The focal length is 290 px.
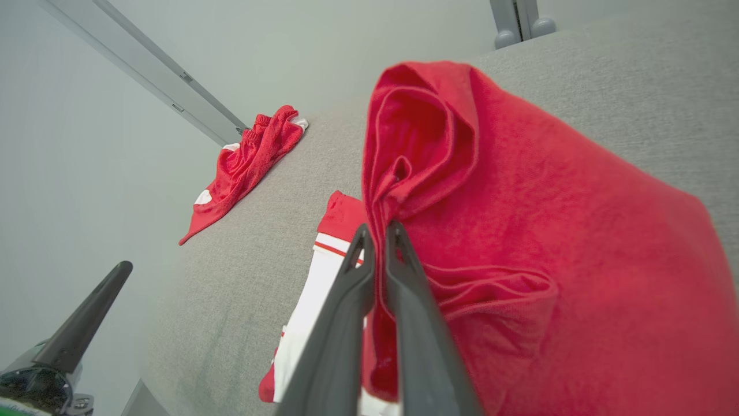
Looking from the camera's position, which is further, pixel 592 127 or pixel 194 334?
pixel 194 334

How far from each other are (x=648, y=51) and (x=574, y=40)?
7.2 cm

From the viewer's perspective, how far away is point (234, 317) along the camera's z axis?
0.309 metres

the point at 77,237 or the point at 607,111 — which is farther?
the point at 77,237

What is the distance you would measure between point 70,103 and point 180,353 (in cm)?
87.2

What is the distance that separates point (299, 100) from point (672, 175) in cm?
92.1

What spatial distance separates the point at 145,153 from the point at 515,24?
3.553ft

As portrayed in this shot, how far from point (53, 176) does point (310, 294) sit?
0.957 m

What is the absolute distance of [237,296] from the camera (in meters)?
0.323

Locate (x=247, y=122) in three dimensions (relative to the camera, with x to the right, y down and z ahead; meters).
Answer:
(-0.480, -0.334, 1.126)

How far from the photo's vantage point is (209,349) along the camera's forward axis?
12.25 inches

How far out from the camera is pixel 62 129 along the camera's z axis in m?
0.745

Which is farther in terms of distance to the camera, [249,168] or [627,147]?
[249,168]

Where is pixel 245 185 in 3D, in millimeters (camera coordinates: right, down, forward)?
(-194, -34, 446)

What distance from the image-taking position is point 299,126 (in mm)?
467

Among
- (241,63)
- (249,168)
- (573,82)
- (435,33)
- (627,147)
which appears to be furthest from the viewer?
(241,63)

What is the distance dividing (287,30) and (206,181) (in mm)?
619

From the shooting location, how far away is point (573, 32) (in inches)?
11.19

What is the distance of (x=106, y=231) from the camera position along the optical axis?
2.717ft

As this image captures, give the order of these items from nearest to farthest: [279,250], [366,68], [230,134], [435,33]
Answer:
[279,250]
[435,33]
[366,68]
[230,134]

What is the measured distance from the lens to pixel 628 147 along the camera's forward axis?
0.181m

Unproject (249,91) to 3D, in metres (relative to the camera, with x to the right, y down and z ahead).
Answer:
(-0.404, -0.393, 0.959)

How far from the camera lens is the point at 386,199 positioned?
10.6cm
